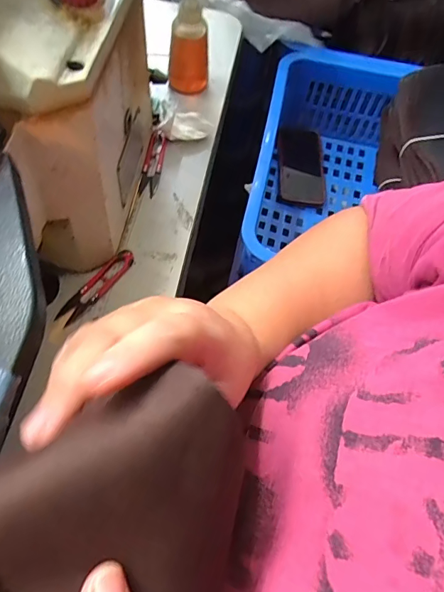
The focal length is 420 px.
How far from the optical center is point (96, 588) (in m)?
0.141

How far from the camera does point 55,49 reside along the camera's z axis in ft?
0.910

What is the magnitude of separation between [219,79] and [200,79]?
0.030 metres

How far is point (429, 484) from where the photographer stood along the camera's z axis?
0.188m

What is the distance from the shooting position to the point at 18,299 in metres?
0.221

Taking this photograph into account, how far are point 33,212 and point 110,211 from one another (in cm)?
8.2

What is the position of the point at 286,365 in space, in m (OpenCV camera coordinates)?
(0.038, 0.042, 0.258)

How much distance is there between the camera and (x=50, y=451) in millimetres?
150

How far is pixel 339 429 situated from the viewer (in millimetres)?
219

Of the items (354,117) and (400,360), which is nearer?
(400,360)

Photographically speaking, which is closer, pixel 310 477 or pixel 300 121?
pixel 310 477

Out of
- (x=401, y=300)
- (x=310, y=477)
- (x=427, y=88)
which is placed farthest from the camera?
(x=427, y=88)

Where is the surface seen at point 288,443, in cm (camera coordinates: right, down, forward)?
(3.5, 7.9, 23.1)

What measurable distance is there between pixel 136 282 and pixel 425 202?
0.276 meters

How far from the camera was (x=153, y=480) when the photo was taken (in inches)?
5.93

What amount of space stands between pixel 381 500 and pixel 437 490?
0.078ft

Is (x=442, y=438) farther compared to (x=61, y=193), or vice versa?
(x=61, y=193)

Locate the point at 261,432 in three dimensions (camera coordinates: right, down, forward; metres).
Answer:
(0.022, 0.077, 0.242)

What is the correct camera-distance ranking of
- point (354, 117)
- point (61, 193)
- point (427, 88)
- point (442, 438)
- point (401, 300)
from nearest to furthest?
point (442, 438) < point (401, 300) < point (61, 193) < point (427, 88) < point (354, 117)

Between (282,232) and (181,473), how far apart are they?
1.956ft

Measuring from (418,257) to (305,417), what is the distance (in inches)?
4.68

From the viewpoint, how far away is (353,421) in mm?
217

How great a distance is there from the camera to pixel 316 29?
0.836m
